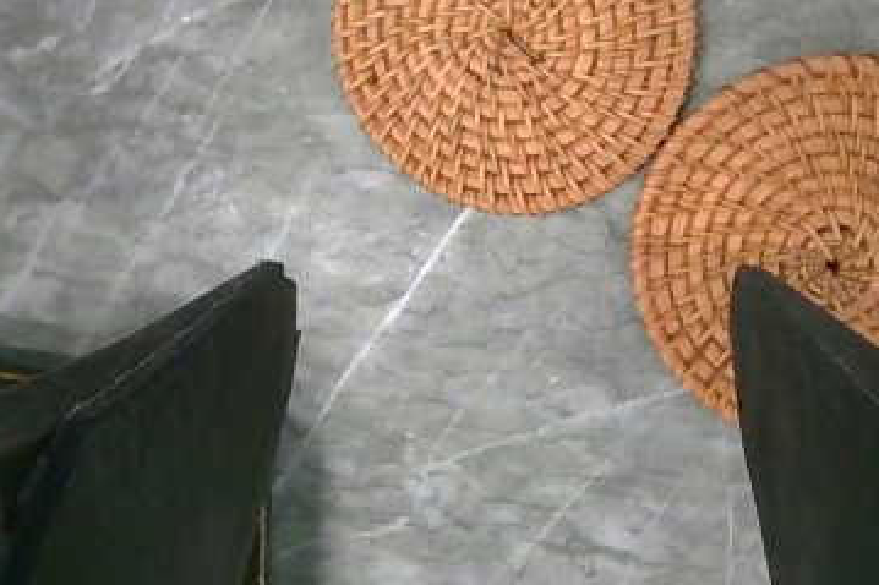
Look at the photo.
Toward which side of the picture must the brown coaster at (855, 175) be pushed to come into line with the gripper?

left

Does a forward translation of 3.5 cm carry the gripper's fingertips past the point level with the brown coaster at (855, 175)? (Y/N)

N

